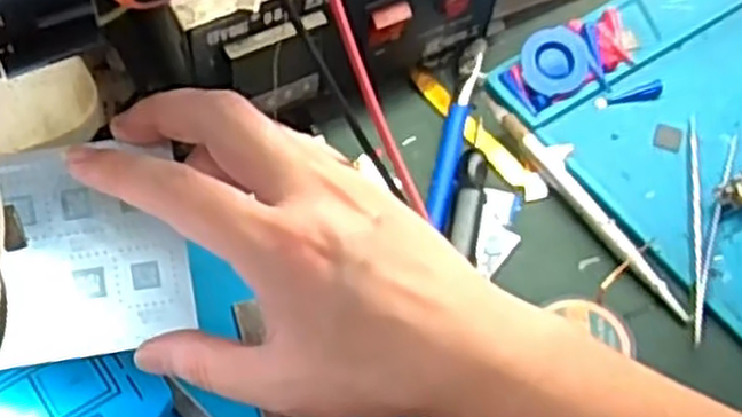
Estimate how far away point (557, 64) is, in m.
0.434
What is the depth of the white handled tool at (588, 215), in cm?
41.6
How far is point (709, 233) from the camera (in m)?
0.400
